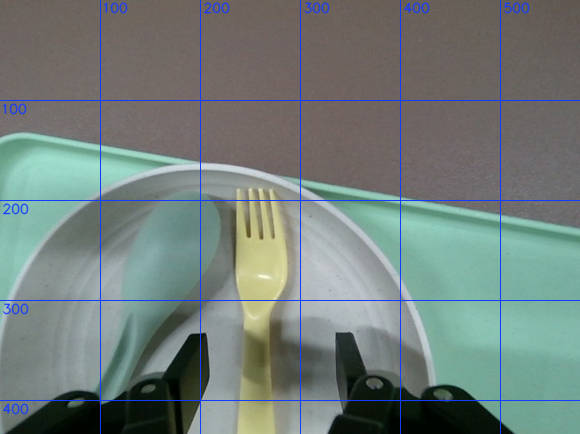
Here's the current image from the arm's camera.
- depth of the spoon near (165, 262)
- Depth: 0.158 m.
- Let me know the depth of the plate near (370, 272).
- Close to 0.161 m.
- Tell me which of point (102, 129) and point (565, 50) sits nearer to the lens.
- It's point (565, 50).
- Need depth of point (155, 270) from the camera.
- Roughly 0.157 m.
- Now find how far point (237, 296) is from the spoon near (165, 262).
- The distance is about 0.041 m.
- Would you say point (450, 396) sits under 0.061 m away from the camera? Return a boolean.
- false
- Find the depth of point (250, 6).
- Somewhere near 0.188 m.
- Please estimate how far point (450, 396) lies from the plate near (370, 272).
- I'd say 0.065 m.
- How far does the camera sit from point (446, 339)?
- Roughly 0.170 m.
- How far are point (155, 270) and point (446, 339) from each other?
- Around 0.136 m, point to point.
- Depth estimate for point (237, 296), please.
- The depth is 0.182 m.
